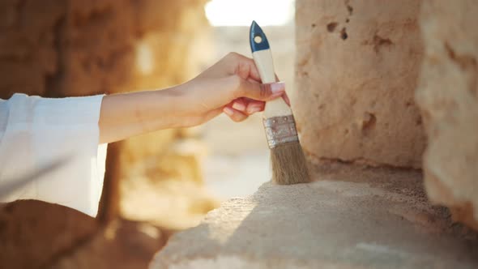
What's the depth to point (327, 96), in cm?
approx. 87.2cm
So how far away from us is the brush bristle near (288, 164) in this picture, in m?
approx. 0.795m
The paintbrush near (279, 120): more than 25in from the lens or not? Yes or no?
yes
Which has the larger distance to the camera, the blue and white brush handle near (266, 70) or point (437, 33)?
the blue and white brush handle near (266, 70)
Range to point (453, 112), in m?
approx. 0.556m
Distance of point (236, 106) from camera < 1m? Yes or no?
yes
